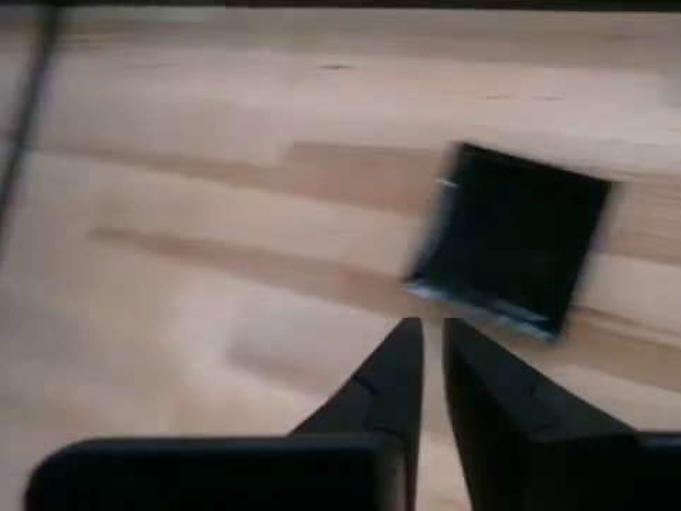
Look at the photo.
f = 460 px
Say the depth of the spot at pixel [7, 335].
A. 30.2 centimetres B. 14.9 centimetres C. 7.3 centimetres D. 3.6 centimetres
A
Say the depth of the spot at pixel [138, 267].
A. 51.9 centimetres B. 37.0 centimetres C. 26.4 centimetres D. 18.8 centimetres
C
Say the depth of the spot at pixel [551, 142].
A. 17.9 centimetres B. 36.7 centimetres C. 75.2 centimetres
A
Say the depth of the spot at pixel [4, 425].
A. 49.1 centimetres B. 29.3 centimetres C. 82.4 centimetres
B
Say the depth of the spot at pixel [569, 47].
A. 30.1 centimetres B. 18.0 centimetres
B
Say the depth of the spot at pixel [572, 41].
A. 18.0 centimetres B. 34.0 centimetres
A
